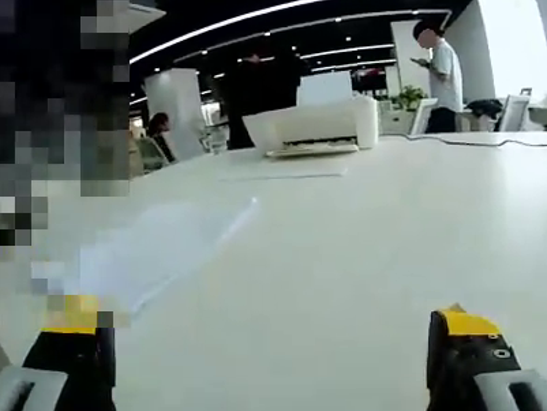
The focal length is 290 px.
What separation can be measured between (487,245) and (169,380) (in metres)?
0.281

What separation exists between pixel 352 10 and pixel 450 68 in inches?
118.56

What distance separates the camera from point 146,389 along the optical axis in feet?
0.435

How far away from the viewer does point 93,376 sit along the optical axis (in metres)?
0.064

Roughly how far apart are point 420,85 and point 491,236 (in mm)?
5577

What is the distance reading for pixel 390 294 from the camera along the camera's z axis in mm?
194

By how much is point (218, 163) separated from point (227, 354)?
0.867 metres

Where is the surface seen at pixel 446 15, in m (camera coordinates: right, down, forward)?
(3.386, -3.584, 3.899)

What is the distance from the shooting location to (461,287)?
17.6 centimetres

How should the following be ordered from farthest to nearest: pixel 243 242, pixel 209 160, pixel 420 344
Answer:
pixel 209 160 → pixel 243 242 → pixel 420 344

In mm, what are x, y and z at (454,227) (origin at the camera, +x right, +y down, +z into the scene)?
(194, 27, 265)

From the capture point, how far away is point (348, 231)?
0.311 meters

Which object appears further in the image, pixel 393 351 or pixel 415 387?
pixel 393 351

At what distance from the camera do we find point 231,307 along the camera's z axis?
21.0cm

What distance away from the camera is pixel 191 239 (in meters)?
0.350

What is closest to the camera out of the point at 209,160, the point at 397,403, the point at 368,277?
the point at 397,403

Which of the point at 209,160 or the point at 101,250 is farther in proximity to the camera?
the point at 209,160

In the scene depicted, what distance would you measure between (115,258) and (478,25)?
5.151 m

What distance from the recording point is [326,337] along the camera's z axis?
0.166 metres

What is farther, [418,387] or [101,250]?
[101,250]

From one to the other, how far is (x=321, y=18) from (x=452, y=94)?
3.353m

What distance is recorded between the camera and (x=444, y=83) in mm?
2278

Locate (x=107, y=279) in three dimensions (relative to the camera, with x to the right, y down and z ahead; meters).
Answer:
(-0.177, 0.082, 0.264)
